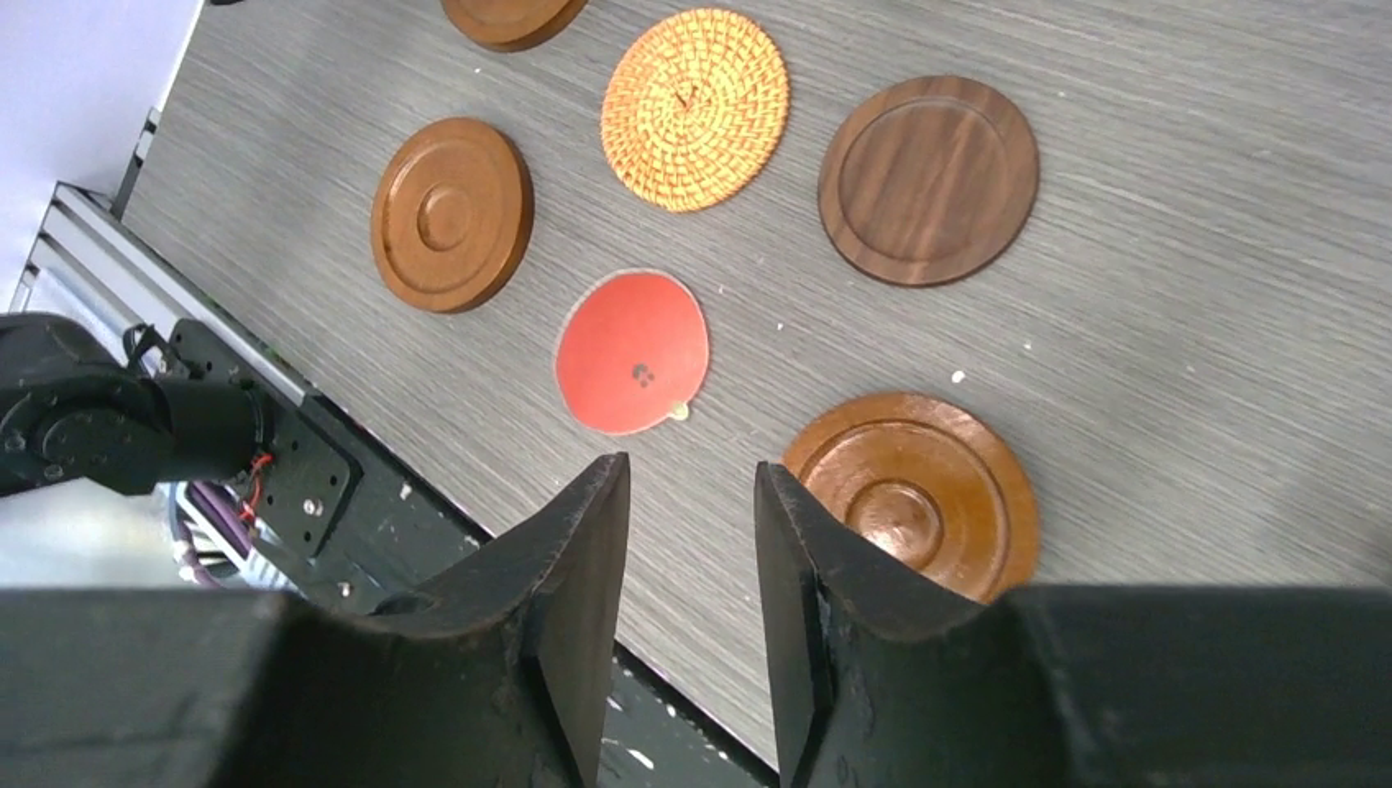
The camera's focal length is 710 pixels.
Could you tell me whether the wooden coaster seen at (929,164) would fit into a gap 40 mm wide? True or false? false
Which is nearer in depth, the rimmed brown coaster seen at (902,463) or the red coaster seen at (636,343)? the rimmed brown coaster
